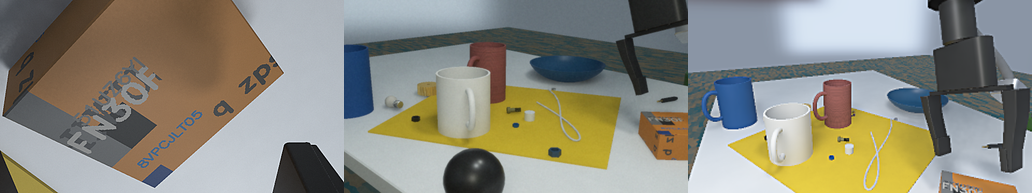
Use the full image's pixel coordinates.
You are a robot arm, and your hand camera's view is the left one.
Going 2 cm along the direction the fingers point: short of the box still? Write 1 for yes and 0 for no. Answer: 1
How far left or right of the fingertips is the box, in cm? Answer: 0.5 cm to the left.
